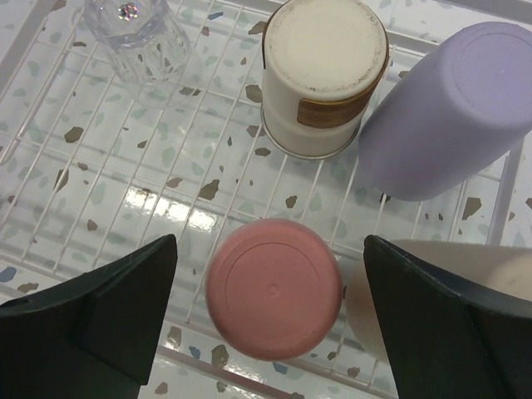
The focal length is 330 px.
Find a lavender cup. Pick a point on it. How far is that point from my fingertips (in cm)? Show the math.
Where the fingertips would meet: pixel (269, 243), depth ~ 14.9 cm
Lavender cup: pixel (459, 111), depth ~ 14.3 cm
Ahead = object depth - fingertip depth = 14.3 - 14.9 = -0.6 cm
Right of the fingertips ~ 8.4 cm
Down from the fingertips ~ -5.9 cm
Total distance = sqrt(ahead**2 + right**2 + down**2) = sqrt((-0.6)**2 + 8.4**2 + (-5.9)**2) = 10.3 cm
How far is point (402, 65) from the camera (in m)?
0.310
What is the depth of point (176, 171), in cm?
29.5
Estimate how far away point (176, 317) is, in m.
0.271
